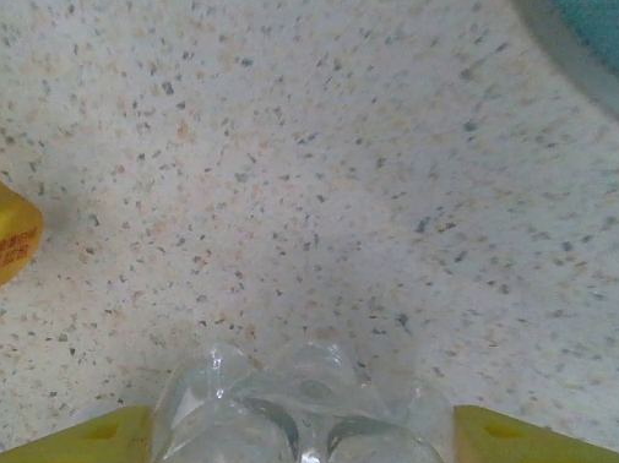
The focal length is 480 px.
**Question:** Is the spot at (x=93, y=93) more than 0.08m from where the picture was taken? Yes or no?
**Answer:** yes

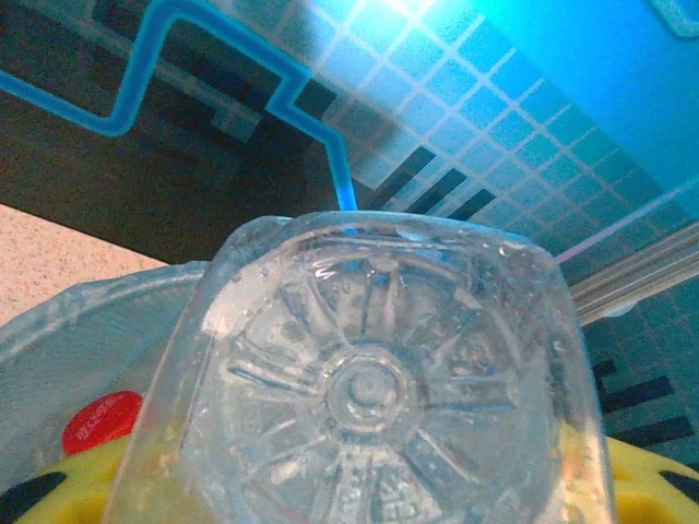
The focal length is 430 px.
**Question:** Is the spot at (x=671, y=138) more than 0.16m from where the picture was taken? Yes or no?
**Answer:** yes

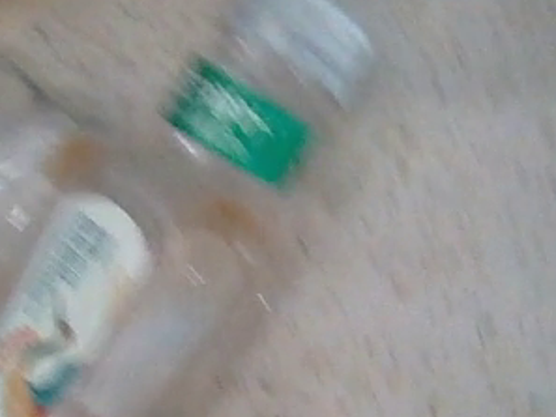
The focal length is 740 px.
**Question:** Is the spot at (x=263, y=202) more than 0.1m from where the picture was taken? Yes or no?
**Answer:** yes

